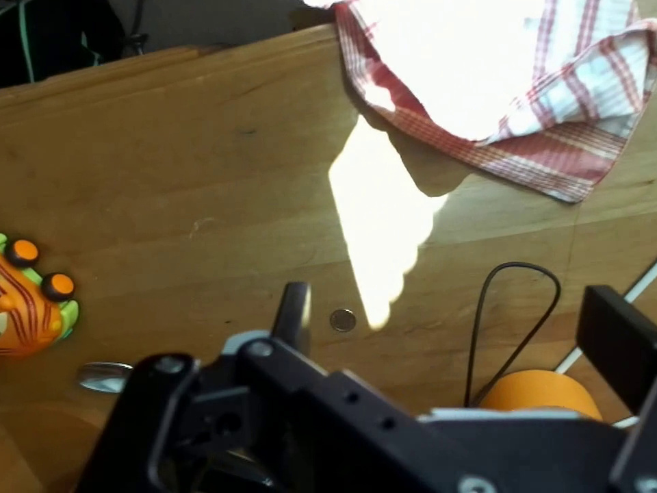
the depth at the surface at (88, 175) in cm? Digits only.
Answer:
44.5
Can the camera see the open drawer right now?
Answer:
No
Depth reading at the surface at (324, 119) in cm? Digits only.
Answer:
39.8
